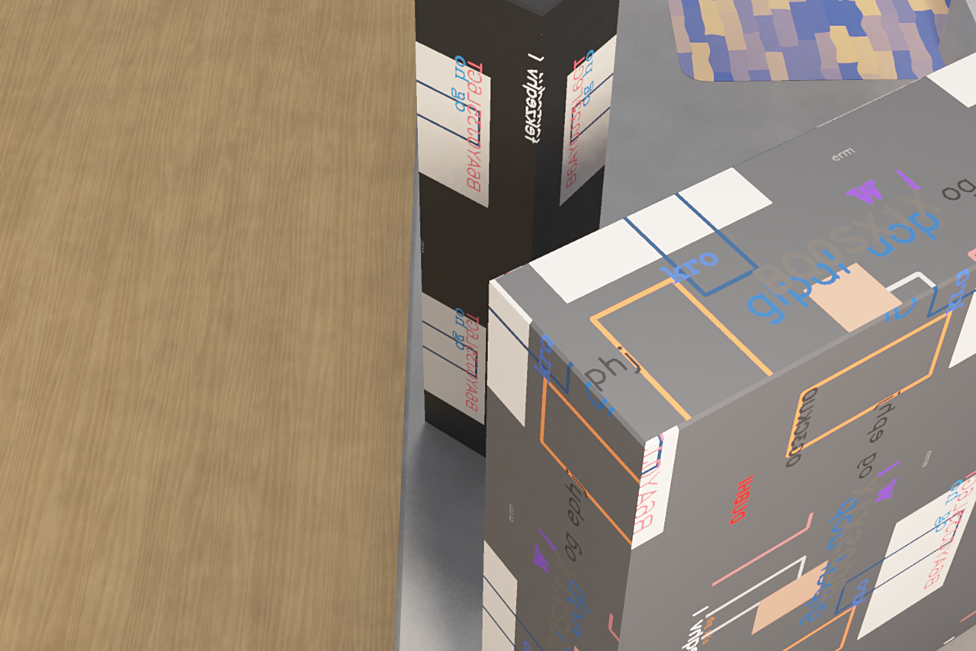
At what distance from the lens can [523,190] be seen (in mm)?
485

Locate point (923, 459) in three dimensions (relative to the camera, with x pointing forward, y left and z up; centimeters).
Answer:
(42.4, -11.4, -3.5)

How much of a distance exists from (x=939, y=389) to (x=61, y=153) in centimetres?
186.2

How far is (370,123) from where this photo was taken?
2.170 m

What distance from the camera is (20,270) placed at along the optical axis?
1.976 m

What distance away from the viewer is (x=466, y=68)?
0.468m

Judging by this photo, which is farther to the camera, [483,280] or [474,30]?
[483,280]

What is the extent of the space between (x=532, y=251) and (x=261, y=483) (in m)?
1.300

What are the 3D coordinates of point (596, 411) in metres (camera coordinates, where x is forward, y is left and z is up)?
(0.344, -0.023, -0.018)

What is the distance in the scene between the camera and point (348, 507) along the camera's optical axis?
1741 millimetres

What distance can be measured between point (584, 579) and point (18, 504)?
1455mm

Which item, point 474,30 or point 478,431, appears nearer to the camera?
point 474,30

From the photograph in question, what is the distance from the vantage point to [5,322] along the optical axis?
6.288ft

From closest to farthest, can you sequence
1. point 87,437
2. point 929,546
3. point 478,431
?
point 929,546 → point 478,431 → point 87,437

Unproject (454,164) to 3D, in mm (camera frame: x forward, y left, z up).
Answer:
(499, 10, 50)

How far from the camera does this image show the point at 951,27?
742mm

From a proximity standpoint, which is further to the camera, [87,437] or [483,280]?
[87,437]

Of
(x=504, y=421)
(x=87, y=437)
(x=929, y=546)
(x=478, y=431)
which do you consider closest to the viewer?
(x=504, y=421)

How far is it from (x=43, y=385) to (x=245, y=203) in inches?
14.41

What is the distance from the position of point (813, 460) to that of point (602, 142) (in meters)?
0.157

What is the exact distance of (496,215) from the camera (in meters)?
0.501

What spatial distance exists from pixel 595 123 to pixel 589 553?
0.164 meters

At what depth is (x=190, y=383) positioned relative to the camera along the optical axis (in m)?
1.856
